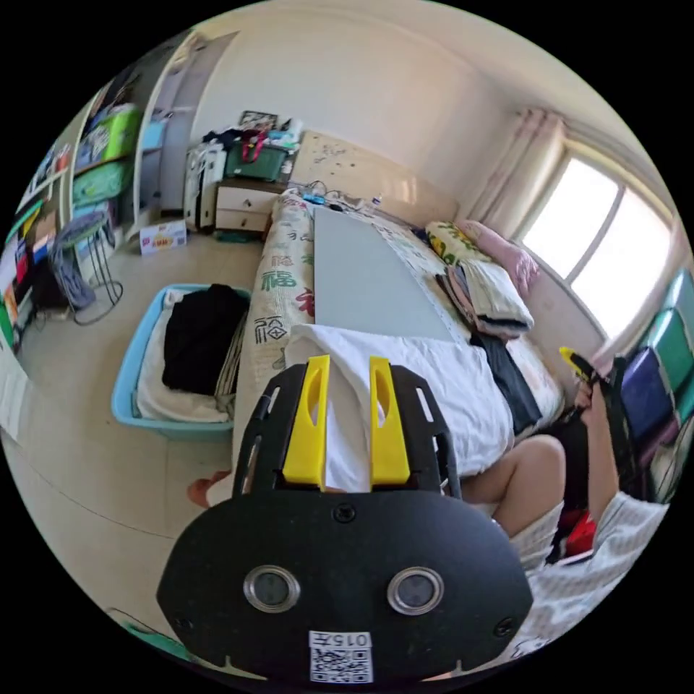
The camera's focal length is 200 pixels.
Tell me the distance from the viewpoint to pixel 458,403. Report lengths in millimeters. 407 mm.
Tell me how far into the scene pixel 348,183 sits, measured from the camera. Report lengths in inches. 64 in.
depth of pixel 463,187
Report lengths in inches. 70 in.
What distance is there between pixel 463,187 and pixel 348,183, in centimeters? 150 cm.
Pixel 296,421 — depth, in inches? 3 in.
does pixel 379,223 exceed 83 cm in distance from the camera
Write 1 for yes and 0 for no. 1
